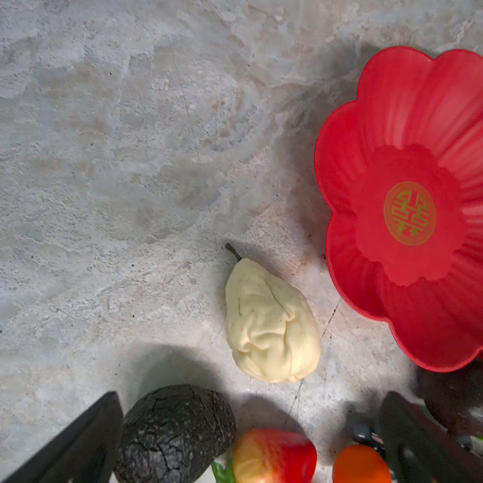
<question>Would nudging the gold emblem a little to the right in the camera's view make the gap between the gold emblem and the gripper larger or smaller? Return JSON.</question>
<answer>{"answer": "larger"}</answer>
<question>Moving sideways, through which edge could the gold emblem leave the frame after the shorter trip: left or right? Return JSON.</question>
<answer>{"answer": "right"}</answer>
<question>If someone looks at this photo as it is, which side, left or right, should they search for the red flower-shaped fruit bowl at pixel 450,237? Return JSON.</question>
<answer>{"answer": "right"}</answer>
